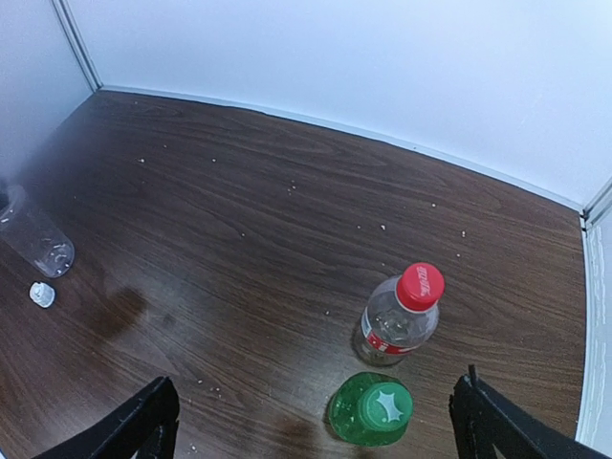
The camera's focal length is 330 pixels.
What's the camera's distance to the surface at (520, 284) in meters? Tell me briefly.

The depth of the surface at (520, 284) is 0.363 metres.

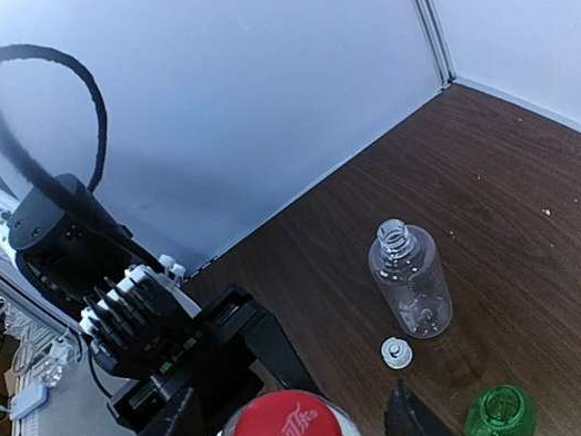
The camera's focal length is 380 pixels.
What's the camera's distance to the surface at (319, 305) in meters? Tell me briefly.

The depth of the surface at (319, 305) is 0.523 metres.

